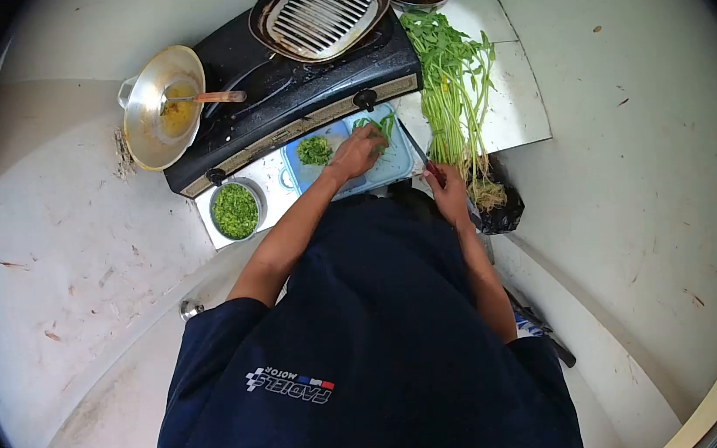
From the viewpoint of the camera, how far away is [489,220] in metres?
1.047

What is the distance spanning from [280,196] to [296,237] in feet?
1.082

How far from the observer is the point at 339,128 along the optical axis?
0.644m

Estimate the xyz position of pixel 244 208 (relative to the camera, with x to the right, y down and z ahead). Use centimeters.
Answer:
(-30.7, -4.6, 67.6)

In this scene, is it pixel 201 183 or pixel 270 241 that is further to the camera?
pixel 201 183

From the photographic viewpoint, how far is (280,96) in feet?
1.734

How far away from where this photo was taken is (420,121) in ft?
2.085

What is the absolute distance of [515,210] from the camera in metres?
0.995

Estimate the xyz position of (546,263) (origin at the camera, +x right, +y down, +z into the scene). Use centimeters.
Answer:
(69.9, 13.5, 81.0)

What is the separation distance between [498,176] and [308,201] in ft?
3.184

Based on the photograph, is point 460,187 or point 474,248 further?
point 460,187

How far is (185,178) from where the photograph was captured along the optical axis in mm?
613

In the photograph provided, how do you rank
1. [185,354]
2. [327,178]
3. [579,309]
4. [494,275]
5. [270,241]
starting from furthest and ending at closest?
[579,309] > [327,178] > [494,275] > [270,241] > [185,354]

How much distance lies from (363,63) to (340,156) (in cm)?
21.4

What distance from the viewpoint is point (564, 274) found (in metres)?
0.681

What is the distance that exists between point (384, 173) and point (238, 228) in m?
0.421

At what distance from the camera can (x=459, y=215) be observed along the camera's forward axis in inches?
20.44

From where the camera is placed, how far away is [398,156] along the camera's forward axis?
0.656 meters

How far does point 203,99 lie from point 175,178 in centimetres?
30.5

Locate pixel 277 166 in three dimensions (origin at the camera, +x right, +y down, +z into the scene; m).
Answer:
(-0.221, -0.159, 0.700)

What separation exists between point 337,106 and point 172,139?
0.431 m

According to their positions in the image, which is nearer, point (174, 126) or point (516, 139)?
point (174, 126)

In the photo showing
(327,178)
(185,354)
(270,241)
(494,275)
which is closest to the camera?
(185,354)
